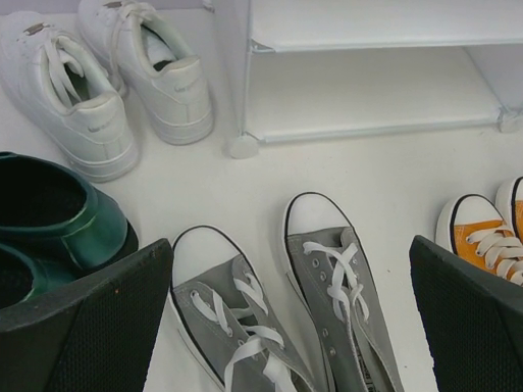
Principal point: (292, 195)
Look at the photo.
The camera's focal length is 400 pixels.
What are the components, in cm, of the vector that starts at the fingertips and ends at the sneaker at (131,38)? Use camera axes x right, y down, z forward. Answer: (-18.0, -19.7, 29.7)
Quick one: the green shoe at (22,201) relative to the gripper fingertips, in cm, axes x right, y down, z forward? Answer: (-27.0, -1.4, 24.9)
